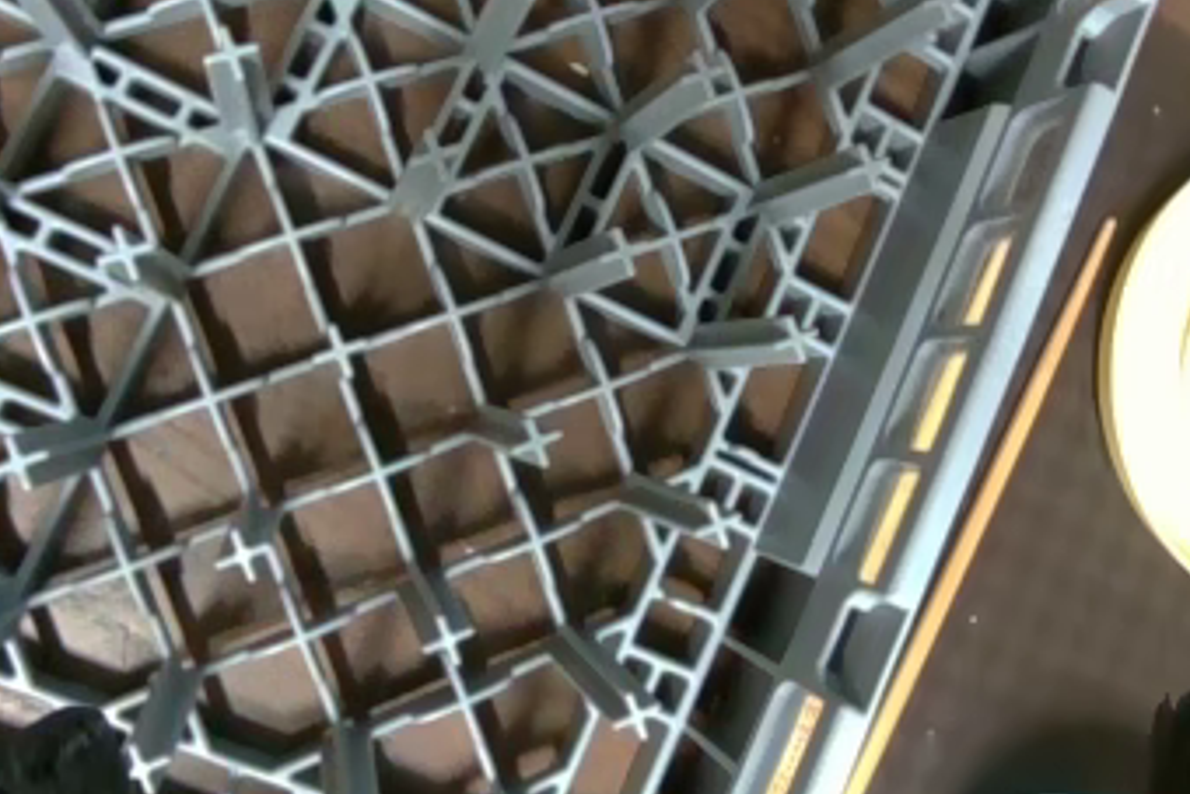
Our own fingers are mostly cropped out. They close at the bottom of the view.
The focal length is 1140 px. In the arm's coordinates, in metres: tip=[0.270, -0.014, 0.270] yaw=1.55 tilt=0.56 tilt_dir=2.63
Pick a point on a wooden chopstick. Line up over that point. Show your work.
Wooden chopstick: at (1090, 271)
Spot straight below the gripper: (371, 489)
Error right in the image: about 0.264 m
Error up in the image: about 0.081 m
Image right, in the arm's axes = (cos(yaw), sin(yaw)) = (cos(1.55), sin(1.55)) = (0.021, 1.000)
Image up, in the arm's axes = (-sin(yaw), cos(yaw)) = (-1.000, 0.021)
Move = error right * image right + error up * image up = 0.264 * (0.021, 1.000) + 0.081 * (-1.000, 0.021) = (-0.075, 0.266) m
Goal = tip + move = (0.270, -0.014) + (-0.075, 0.266) = (0.195, 0.252) m
Distance to move = sqrt((-0.075)^2 + 0.266^2) = 0.276 m
Lined up already (within 0.02 m)? 0.276 >= 0.02, so no
